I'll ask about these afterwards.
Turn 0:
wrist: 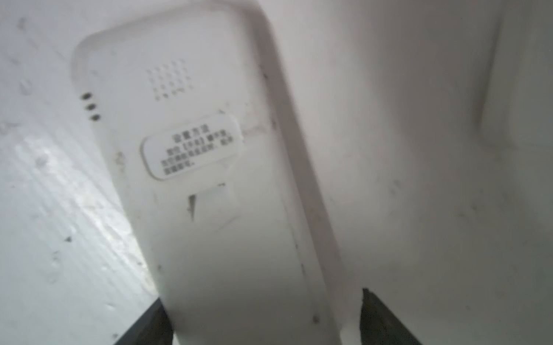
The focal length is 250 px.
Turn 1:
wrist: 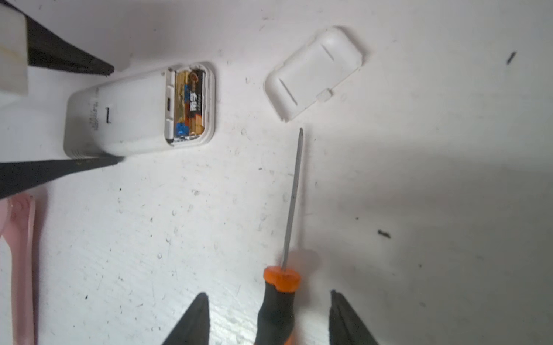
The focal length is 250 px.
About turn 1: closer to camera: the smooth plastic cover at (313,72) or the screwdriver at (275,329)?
the screwdriver
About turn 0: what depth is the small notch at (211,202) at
about 7.7 cm
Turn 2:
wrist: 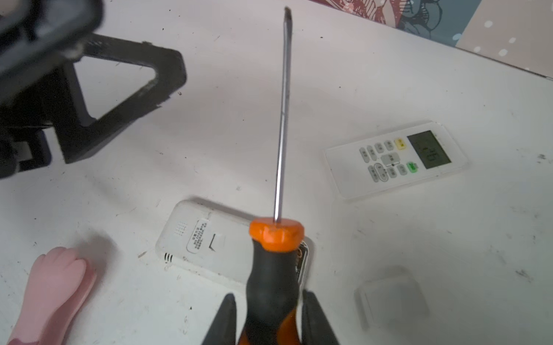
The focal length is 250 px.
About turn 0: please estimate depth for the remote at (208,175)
about 7.6 cm
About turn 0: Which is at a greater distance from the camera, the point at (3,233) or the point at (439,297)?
the point at (439,297)
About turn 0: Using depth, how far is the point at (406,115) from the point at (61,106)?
about 12.3 cm
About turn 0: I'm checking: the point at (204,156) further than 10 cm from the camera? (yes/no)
no
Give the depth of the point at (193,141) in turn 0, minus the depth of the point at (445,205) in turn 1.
-4.7 cm
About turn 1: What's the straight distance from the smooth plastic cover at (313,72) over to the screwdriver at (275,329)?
about 13.1 cm
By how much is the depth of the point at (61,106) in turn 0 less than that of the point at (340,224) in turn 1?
5.6 cm
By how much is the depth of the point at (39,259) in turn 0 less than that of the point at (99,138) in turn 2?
4.1 cm
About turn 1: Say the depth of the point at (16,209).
about 19.5 cm
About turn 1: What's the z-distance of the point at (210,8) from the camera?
about 18.4 cm
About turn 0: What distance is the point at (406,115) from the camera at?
about 9.8 cm
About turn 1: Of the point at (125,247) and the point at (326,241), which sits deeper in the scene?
the point at (125,247)
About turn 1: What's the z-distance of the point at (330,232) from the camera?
about 13.6 cm
